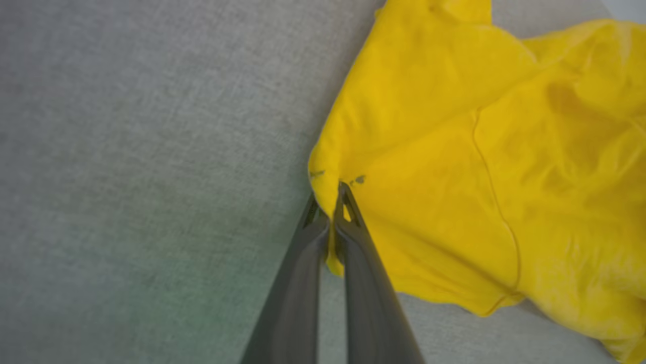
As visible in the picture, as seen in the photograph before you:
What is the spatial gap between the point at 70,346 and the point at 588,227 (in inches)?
11.60

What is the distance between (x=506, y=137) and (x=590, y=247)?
0.357 ft

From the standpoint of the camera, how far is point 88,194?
0.280ft

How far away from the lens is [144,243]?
0.299ft

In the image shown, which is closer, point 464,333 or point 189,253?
point 189,253

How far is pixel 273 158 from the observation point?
105 mm

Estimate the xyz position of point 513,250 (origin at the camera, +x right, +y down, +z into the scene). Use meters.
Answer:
(0.113, 0.047, 0.141)

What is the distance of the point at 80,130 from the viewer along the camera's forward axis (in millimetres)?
85

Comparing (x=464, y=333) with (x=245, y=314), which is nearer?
(x=245, y=314)

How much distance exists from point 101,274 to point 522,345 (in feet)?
0.792

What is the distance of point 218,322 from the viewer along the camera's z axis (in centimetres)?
10.0

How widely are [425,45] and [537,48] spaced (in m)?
0.100

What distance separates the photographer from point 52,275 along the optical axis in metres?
0.082

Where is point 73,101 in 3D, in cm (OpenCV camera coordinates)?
(-8.8, -2.5, 8.4)

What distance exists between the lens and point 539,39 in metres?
0.161

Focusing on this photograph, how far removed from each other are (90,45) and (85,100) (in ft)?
0.067

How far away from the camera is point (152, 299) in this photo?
9.2cm

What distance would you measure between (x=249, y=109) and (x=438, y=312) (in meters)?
0.145

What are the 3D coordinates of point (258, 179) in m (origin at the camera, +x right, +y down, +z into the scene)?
(-0.026, 0.003, 0.103)

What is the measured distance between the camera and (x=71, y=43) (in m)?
0.084

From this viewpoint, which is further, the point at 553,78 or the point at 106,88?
the point at 553,78
